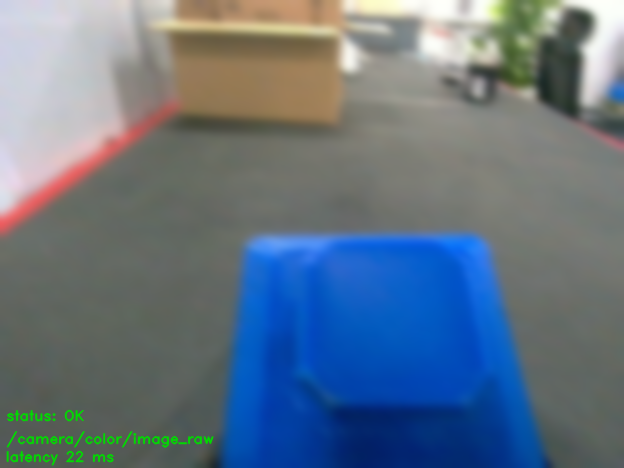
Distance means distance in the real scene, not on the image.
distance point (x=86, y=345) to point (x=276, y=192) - 0.42 m
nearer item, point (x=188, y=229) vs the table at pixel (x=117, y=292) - The table at pixel (x=117, y=292)
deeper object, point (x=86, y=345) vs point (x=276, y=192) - Point (x=276, y=192)
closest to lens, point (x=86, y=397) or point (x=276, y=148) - Point (x=86, y=397)
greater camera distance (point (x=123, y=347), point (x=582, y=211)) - Point (x=582, y=211)
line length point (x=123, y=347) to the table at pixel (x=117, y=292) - 0.10 m
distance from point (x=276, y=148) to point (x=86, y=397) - 0.71 m
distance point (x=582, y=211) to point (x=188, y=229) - 0.71 m
